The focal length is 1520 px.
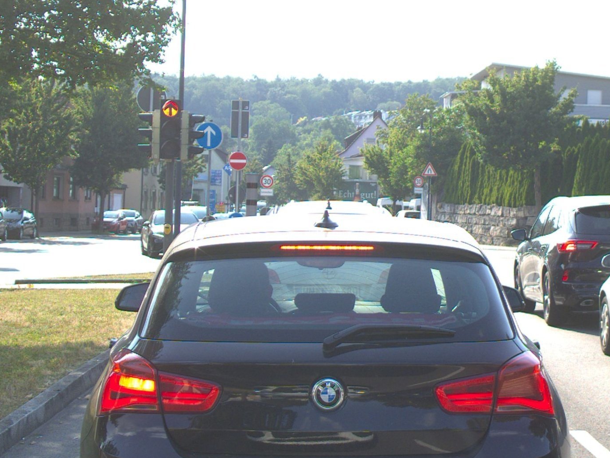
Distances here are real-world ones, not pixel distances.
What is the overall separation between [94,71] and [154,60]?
2.48ft

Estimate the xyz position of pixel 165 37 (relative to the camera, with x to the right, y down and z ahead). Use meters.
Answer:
(-1.57, -2.14, 17.11)

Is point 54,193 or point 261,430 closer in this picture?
point 261,430

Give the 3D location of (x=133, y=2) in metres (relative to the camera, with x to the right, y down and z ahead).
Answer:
(-1.80, -2.35, 15.90)

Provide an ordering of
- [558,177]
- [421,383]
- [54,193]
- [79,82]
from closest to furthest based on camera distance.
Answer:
1. [421,383]
2. [79,82]
3. [558,177]
4. [54,193]

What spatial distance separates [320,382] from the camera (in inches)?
193

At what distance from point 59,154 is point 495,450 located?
242 feet

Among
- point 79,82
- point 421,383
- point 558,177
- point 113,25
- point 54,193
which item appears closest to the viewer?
point 421,383

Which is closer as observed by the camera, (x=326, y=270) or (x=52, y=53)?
(x=326, y=270)

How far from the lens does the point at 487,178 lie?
75977mm

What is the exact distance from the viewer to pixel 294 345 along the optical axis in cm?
503

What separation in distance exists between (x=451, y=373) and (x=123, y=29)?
11965mm

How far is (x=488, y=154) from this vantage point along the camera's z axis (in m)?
76.1

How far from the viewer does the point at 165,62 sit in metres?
16.9

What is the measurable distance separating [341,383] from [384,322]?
0.30 meters

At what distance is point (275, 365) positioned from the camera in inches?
194

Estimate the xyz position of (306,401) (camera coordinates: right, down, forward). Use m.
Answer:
(0.01, 0.55, 4.87)

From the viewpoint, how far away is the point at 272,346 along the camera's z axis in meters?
5.00

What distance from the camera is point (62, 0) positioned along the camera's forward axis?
57.3 feet

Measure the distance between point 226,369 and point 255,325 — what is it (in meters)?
0.51

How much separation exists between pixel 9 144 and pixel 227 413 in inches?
2966

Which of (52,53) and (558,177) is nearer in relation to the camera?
(52,53)

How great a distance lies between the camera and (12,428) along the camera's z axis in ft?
31.1
